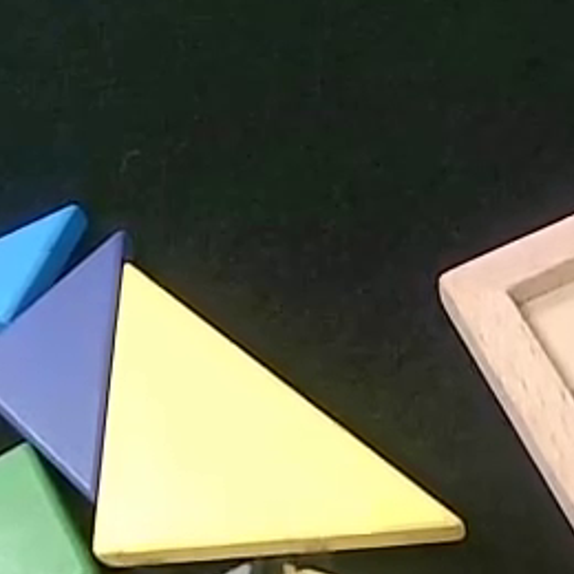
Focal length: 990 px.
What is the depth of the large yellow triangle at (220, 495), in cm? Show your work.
Physical size ≈ 3.8 cm
Edges: (169, 562), (297, 396)
Size in pixels = √((297 − 169)² + (562 − 396)²) = 210 px
Depth = focal length × physical size / size in pixels = 990 × 3.8 / 210 = 17.9 cm
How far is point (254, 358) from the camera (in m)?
0.198
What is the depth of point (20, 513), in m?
0.184
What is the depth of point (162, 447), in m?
0.185
